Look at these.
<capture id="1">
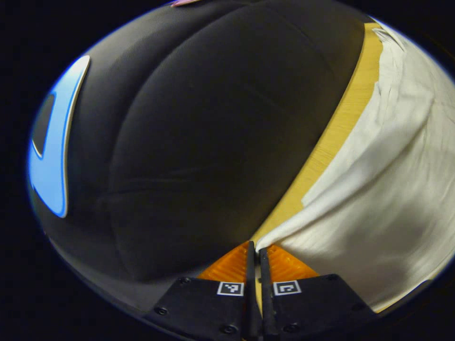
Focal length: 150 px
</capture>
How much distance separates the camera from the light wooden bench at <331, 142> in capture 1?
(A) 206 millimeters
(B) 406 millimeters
(A) 206 millimeters
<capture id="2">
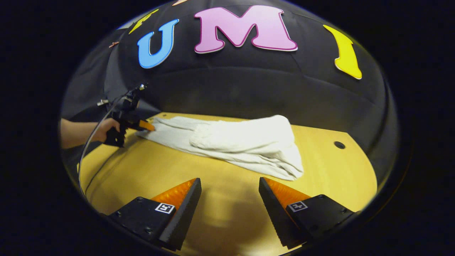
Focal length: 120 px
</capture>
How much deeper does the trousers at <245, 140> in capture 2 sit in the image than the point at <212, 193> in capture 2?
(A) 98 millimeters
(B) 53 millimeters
(A) 98 millimeters
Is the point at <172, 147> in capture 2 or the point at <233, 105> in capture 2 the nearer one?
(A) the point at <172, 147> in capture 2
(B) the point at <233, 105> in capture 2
(A) the point at <172, 147> in capture 2
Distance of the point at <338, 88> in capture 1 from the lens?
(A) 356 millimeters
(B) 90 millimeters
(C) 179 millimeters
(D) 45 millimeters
(C) 179 millimeters
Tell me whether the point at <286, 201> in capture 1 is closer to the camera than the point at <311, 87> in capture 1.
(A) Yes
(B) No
(B) No
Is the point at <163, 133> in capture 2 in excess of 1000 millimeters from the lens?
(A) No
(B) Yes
(A) No
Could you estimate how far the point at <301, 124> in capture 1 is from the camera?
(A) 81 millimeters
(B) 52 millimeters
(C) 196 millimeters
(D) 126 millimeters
(C) 196 millimeters
